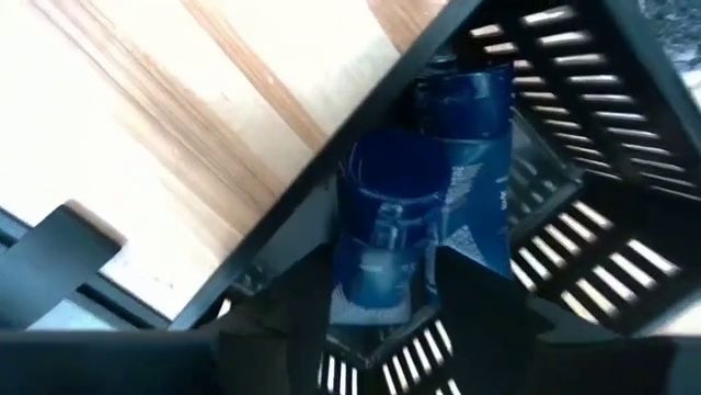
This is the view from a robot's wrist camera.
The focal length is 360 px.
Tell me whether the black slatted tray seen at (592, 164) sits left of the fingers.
No.
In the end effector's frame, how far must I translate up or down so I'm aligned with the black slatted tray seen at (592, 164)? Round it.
Up: 2 cm.
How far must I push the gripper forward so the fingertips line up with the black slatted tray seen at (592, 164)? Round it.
3 cm.
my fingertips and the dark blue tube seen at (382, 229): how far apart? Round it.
2 cm.
